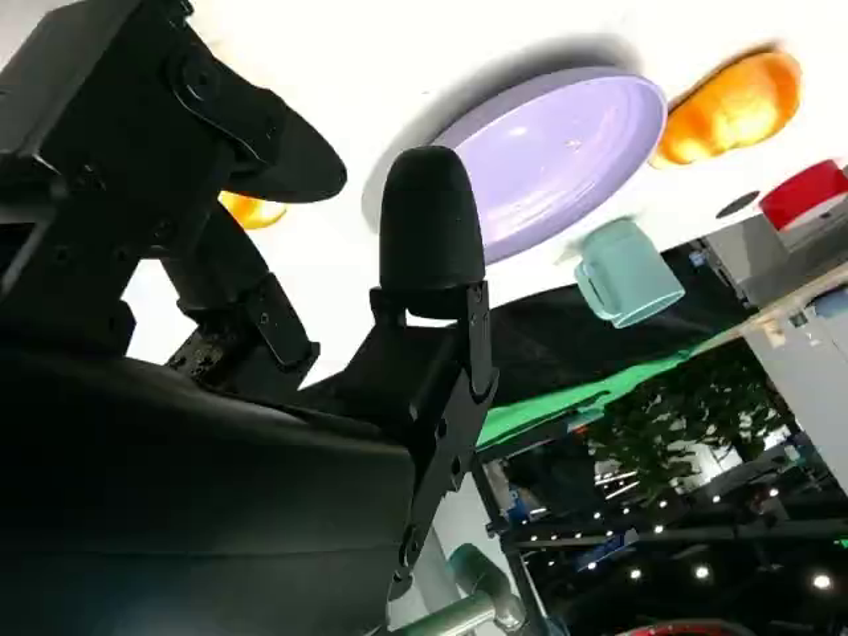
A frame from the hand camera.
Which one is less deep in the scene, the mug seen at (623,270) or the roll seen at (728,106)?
The roll is the nearer one.
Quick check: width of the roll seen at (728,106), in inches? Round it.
The roll seen at (728,106): about 2 inches.
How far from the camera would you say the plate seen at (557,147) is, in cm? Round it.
I'd estimate 34 centimetres.
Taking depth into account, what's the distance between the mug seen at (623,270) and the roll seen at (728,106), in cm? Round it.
Around 20 centimetres.
